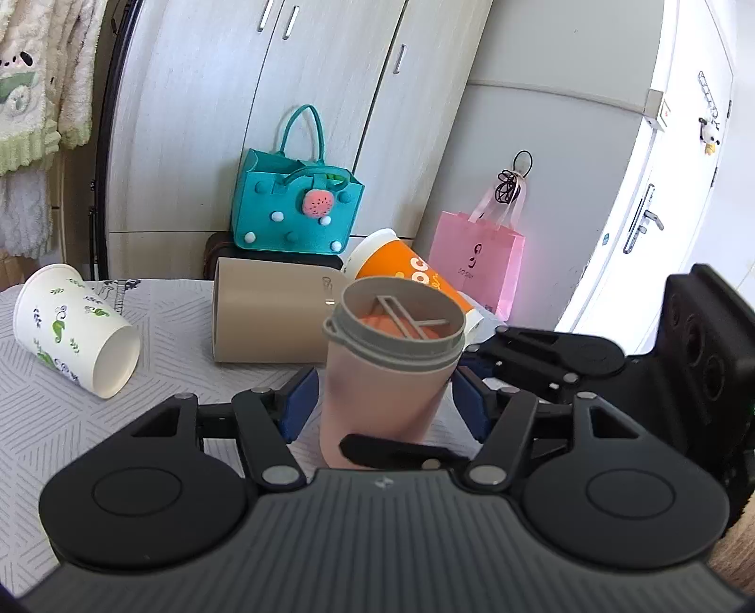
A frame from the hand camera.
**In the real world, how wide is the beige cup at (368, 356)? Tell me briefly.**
Just about 57 millimetres.

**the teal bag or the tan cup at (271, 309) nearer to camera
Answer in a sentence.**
The closer one is the tan cup.

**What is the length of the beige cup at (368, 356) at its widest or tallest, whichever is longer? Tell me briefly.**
Somewhere around 80 millimetres.

